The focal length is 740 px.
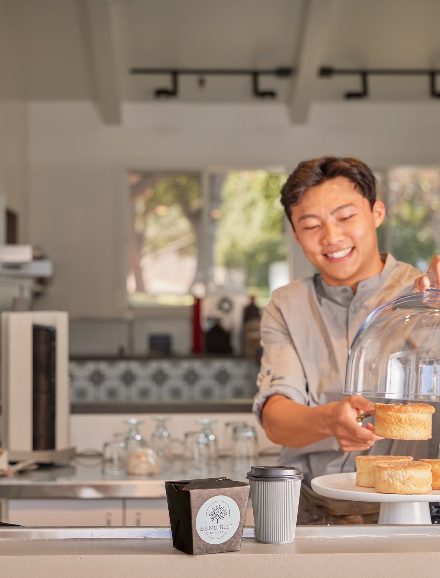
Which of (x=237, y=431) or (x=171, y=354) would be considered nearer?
(x=237, y=431)

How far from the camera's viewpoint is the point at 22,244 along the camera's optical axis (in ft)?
24.5

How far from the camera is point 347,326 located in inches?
64.7

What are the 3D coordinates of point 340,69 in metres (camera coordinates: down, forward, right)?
(-2.15, 7.18, 1.18)

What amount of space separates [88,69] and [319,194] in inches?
238

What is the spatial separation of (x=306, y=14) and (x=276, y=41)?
20.4 inches

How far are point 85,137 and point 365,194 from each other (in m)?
6.46

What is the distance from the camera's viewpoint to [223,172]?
7770mm

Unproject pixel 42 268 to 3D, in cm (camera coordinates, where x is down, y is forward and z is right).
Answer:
(-14, 484, -116)

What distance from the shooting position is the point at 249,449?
246cm

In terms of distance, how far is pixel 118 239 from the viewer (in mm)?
7578

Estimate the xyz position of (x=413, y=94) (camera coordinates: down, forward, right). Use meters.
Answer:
(-2.03, 7.61, 2.02)

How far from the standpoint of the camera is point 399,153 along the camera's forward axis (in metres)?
7.69

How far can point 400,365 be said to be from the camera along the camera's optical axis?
4.00 feet

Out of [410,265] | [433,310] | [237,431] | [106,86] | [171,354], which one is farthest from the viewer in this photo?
[106,86]

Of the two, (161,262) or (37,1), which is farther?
(161,262)

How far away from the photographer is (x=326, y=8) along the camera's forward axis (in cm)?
600

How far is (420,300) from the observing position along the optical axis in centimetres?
127

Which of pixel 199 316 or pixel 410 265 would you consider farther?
pixel 199 316

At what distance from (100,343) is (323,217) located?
19.9ft

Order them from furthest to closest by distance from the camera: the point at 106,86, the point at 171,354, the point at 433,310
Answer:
the point at 106,86 → the point at 171,354 → the point at 433,310

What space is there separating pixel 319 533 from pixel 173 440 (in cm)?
161

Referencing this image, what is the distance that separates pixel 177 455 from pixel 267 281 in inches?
202
